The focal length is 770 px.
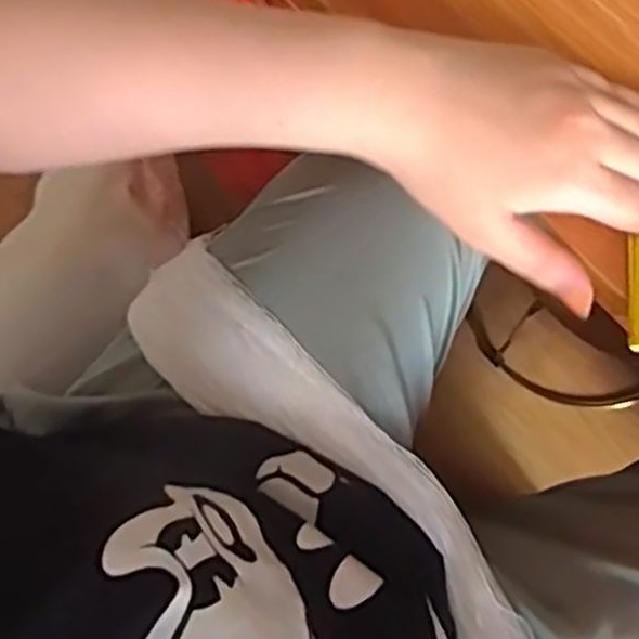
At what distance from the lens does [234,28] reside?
0.319 meters

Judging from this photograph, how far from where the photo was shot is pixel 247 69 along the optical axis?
12.53 inches

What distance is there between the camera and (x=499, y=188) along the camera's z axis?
12.04 inches

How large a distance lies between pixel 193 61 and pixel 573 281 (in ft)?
0.607

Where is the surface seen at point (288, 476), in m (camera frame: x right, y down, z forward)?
(-0.013, 0.084, 0.479)

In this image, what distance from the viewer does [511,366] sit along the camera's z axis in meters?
1.064

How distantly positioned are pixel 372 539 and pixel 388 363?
131mm

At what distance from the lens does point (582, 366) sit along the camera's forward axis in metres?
1.028

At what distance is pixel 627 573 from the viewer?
0.488 m

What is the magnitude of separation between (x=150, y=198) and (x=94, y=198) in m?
0.043

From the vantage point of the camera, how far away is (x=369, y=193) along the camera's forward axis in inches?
20.68

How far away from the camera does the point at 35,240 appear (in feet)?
2.226

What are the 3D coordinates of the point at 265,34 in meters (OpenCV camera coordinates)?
(-0.023, -0.118, 0.315)

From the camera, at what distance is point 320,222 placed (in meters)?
0.532

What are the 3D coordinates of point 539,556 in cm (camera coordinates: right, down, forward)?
(14.6, 15.0, 52.6)
